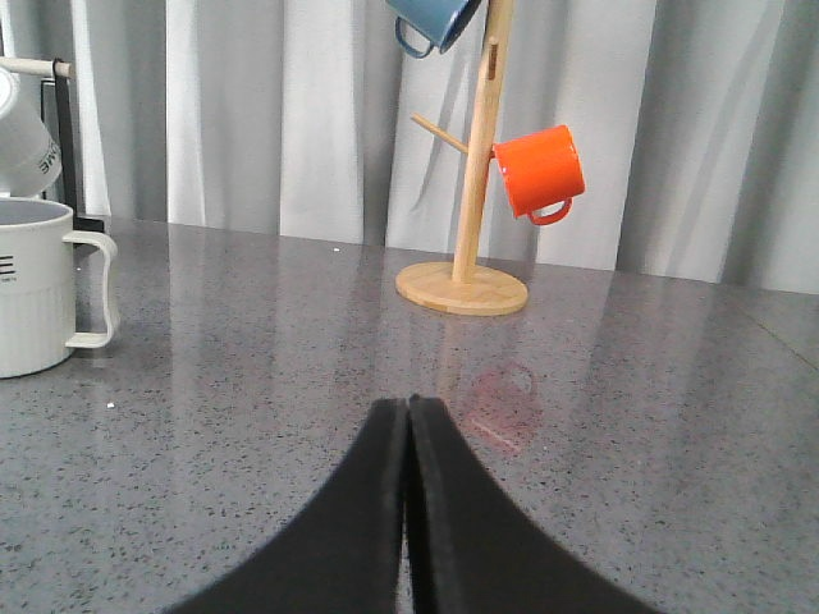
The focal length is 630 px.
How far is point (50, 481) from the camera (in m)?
0.31
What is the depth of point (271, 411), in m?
0.39
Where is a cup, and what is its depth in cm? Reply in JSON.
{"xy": [39, 293], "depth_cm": 38.5}
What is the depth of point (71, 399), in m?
0.38
